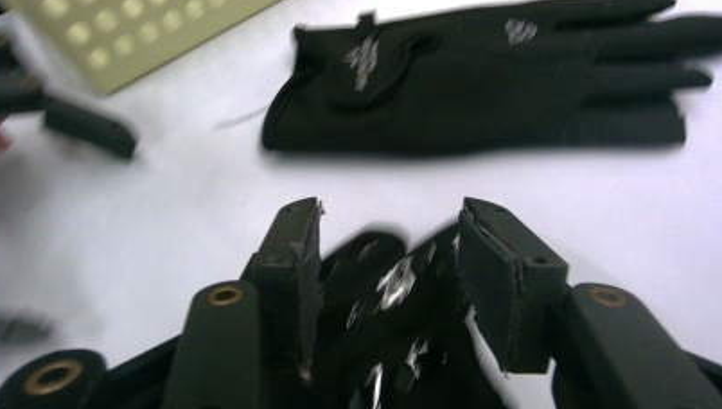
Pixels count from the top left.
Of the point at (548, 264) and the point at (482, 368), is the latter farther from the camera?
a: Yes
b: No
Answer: a
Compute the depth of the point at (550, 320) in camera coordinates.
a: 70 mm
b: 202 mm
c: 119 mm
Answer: a
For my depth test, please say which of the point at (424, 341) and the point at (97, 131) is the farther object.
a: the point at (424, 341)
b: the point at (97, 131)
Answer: b
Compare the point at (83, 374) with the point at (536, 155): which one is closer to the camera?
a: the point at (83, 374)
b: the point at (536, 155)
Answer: a
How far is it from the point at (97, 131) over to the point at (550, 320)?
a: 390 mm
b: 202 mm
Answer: b
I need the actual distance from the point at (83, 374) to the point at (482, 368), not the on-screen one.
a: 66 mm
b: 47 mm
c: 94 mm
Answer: c
